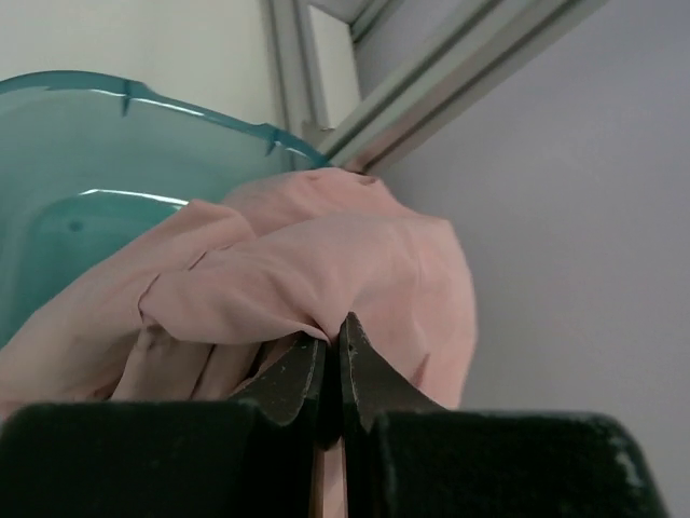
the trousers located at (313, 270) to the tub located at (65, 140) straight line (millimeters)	214
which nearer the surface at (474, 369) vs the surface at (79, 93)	surface at (79, 93)
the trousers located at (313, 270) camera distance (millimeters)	133
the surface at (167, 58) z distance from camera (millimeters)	379
